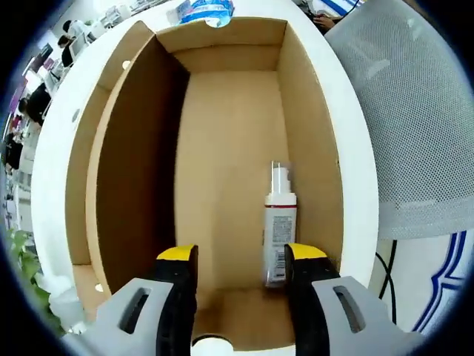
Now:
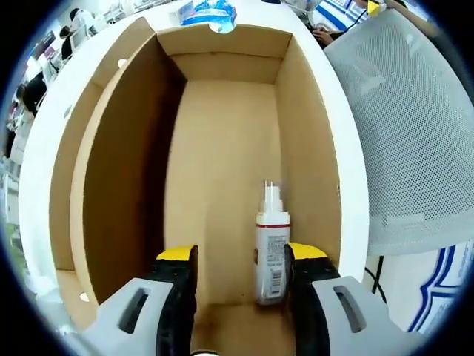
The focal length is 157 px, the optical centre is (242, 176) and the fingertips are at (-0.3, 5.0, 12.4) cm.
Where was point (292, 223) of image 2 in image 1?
[299, 204]
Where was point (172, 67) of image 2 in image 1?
[175, 63]
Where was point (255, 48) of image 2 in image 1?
[253, 38]
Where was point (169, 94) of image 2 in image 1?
[174, 88]
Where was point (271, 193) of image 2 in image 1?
[278, 175]
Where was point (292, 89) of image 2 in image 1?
[291, 73]
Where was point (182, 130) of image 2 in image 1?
[189, 121]
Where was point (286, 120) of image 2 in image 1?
[288, 104]
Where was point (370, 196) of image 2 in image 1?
[379, 182]
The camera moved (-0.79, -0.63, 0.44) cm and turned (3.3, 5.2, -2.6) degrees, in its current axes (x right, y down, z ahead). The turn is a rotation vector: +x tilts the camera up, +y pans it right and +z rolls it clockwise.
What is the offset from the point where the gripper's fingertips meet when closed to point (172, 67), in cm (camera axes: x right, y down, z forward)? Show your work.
Same point in image 1: (175, 63)
Lens distortion: too large to triangulate
Depth by eye ~ 14.7 cm
Right of the camera ~ -8.7 cm
Down from the camera ~ -13.6 cm
Offset = (right, down, depth) - fingertips = (-8.7, -13.6, 14.7) - (-0.3, 5.0, 12.4) = (-8.4, -18.6, 2.3) cm
Between the fingers? no
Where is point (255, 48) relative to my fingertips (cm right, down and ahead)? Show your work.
Same point in image 1: (253, 38)
Lens distortion: too large to triangulate
Depth by eye ~ 13.2 cm
Right of the camera ~ 1.5 cm
Down from the camera ~ -14.3 cm
Offset = (right, down, depth) - fingertips = (1.5, -14.3, 13.2) - (-0.3, 5.0, 12.4) = (1.8, -19.3, 0.8) cm
Between the fingers? no
